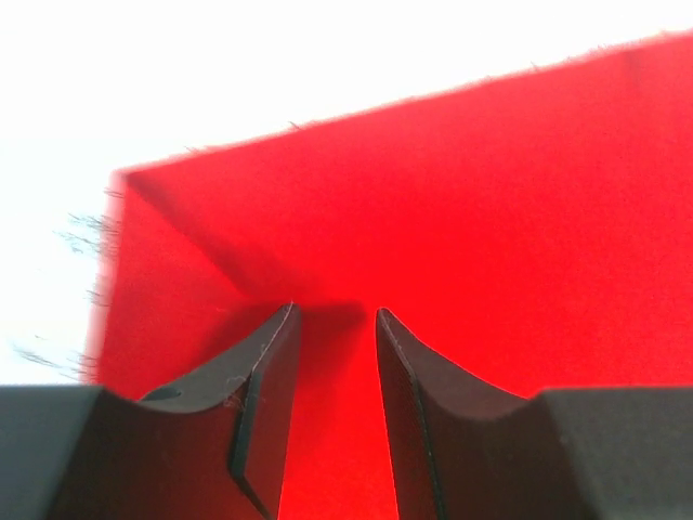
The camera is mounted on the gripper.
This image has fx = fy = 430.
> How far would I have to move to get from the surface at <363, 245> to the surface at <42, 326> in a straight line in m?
0.108 metres
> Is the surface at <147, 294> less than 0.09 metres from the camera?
no
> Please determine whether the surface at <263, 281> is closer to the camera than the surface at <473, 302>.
yes
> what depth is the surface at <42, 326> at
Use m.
0.131 metres
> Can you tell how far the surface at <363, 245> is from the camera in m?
0.157 metres
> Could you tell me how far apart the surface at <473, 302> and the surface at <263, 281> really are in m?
0.085 metres
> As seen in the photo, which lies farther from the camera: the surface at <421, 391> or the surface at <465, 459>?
the surface at <421, 391>
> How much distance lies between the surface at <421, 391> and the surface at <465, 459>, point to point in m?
0.027 metres
